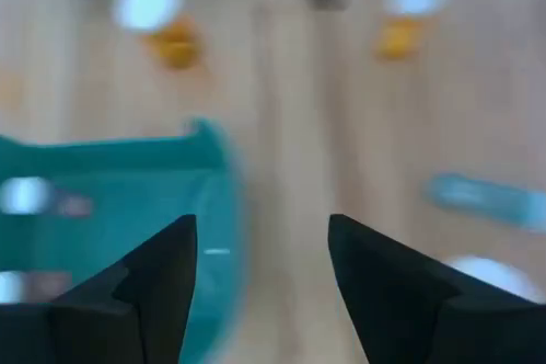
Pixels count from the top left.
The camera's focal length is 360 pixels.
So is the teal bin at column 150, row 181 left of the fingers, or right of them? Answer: Left.
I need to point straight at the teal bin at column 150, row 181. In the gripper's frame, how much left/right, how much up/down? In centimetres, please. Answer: Left by 7.9 centimetres, then down by 5.4 centimetres.
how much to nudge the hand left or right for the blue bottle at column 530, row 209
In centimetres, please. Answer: Right by 17.1 centimetres.
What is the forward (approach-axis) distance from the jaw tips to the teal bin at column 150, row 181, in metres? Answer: 0.176 metres.
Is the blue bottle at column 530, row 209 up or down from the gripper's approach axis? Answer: Down.
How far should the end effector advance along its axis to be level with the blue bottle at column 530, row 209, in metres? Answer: 0.096 metres.
